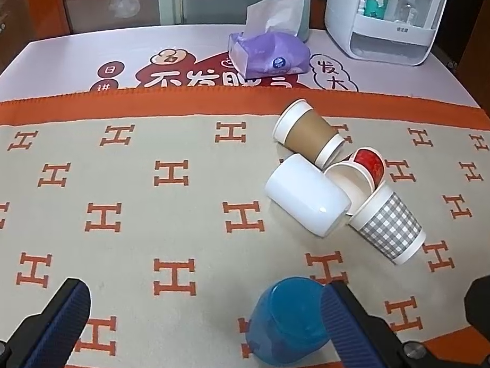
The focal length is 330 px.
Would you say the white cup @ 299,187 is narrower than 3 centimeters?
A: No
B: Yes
A

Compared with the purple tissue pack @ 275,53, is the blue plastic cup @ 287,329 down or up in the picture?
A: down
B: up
A

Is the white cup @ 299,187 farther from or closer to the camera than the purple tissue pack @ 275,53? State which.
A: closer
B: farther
A

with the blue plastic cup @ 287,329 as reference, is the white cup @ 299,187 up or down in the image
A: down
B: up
B

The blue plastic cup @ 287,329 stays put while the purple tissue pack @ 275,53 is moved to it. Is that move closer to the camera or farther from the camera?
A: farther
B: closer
B

